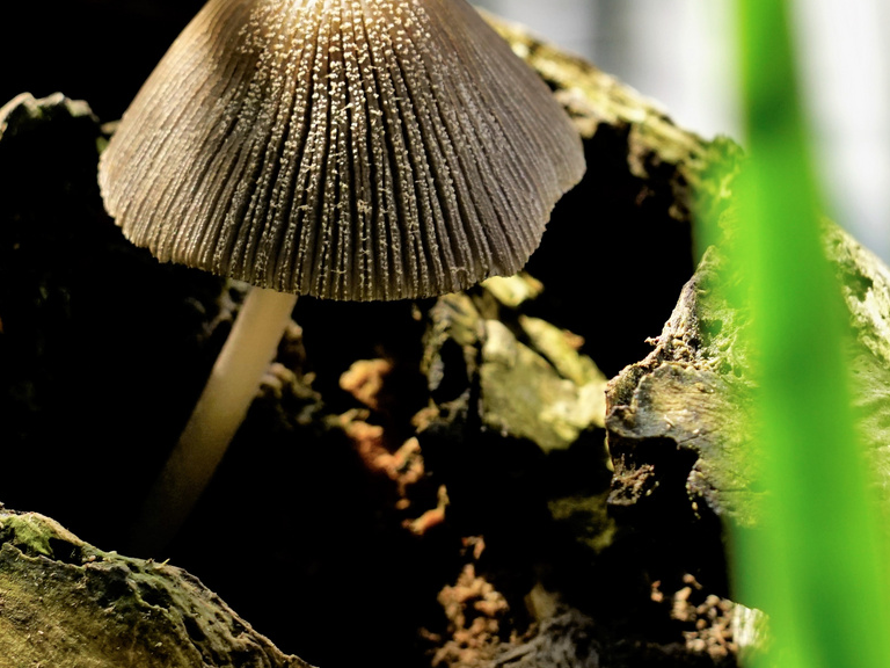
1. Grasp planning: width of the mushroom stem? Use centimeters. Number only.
0.3
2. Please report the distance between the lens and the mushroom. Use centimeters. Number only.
9.5
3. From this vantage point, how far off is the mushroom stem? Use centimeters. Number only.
10.8
